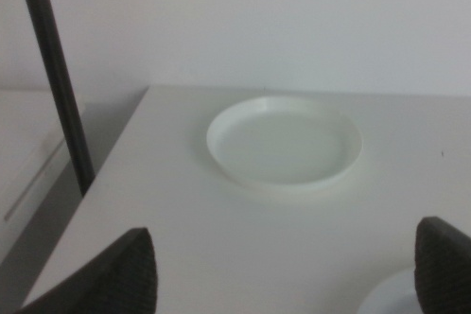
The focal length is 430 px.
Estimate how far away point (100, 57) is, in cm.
62.8
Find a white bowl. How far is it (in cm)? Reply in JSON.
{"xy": [285, 144], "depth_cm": 53.6}
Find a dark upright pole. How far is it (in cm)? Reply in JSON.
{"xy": [58, 78], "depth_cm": 39.9}
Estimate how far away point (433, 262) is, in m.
0.106
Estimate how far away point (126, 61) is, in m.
0.631
